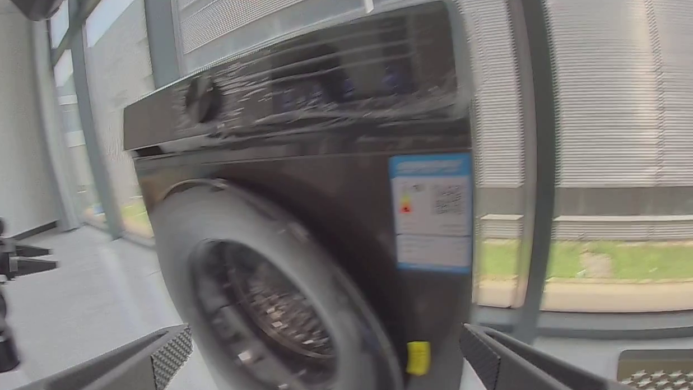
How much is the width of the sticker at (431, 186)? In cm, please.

6.8cm

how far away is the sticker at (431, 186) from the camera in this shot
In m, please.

0.234m

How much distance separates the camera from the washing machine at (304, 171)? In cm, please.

29.4cm

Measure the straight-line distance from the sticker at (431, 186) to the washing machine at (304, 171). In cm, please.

12.5cm

